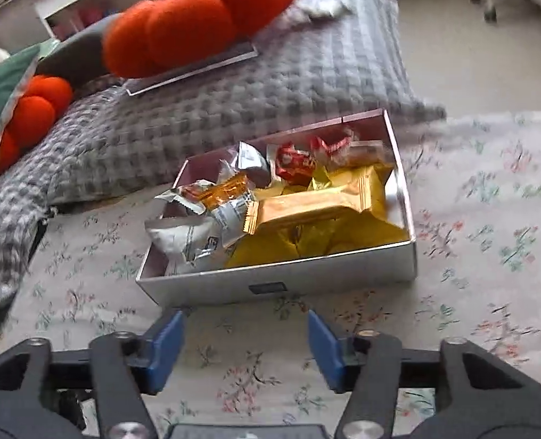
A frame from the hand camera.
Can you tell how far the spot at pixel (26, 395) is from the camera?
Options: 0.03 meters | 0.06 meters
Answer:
0.06 meters
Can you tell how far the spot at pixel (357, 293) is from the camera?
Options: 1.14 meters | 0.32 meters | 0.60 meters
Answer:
0.32 meters
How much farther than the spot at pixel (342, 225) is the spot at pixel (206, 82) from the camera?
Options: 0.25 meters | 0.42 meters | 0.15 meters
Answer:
0.25 meters
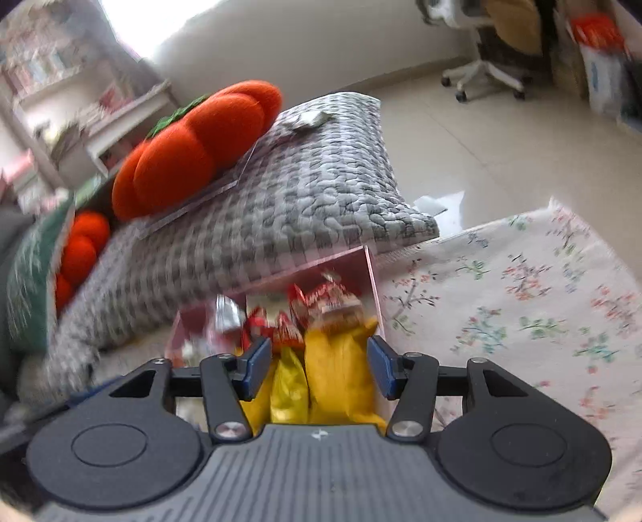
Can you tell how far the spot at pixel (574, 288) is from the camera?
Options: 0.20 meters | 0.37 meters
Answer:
0.20 meters
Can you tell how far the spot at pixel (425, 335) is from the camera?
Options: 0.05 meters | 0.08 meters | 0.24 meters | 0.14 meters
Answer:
0.24 meters
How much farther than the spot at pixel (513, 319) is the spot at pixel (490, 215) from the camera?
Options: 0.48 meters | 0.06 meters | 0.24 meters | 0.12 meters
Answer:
0.48 meters
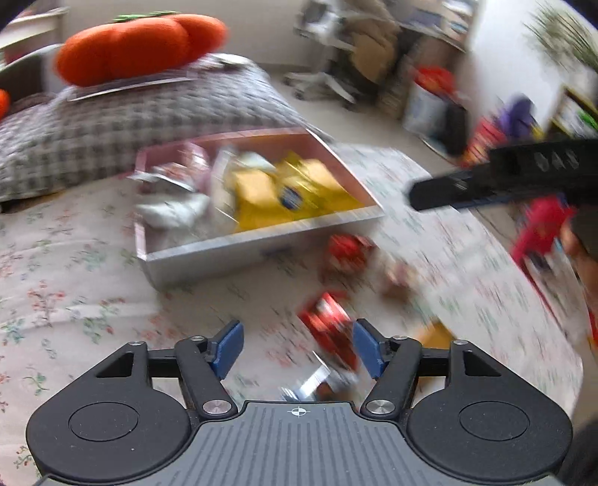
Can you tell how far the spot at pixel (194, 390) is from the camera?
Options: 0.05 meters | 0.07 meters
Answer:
0.07 meters
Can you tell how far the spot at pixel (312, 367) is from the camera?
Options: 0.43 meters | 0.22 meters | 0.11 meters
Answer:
0.22 meters
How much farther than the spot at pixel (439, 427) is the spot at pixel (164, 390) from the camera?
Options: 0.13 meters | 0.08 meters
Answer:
0.13 meters
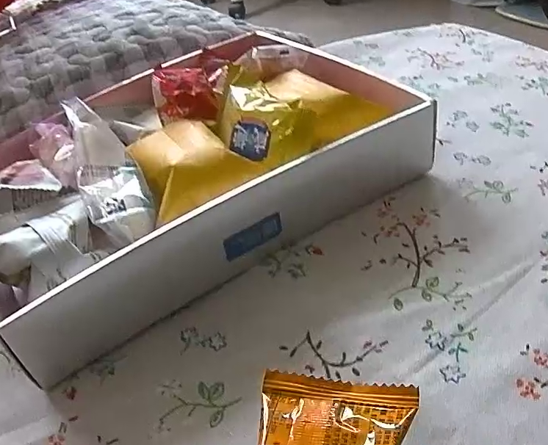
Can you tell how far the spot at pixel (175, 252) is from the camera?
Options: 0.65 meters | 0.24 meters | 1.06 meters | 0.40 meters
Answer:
0.24 meters
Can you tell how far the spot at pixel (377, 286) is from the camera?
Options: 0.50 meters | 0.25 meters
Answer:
0.25 meters
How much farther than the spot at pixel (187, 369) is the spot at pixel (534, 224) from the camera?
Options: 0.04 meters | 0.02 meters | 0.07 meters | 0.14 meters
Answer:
0.04 meters
